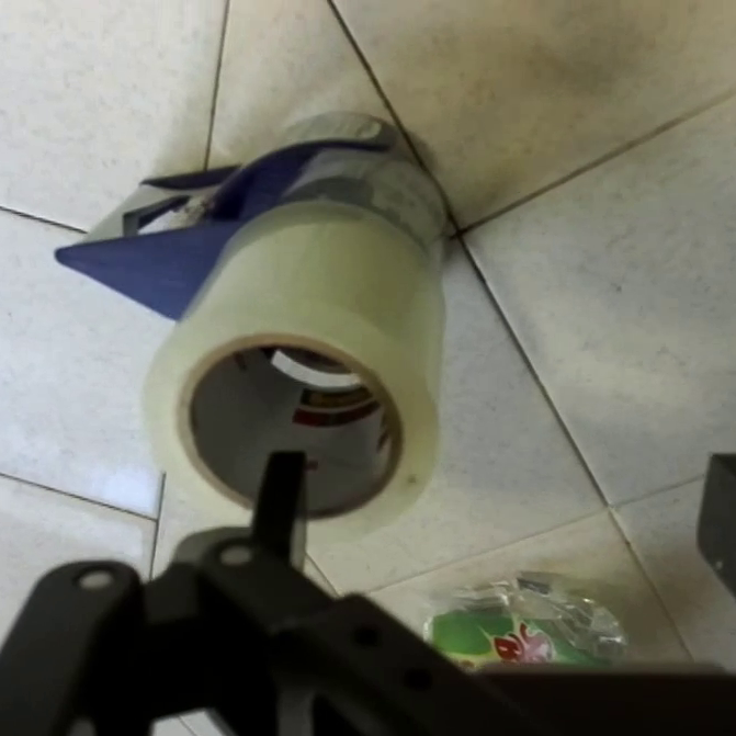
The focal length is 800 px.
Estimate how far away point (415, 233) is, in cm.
18.5
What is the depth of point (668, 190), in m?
0.217
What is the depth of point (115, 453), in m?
0.301
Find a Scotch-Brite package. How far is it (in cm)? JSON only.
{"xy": [512, 621], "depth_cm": 28.0}
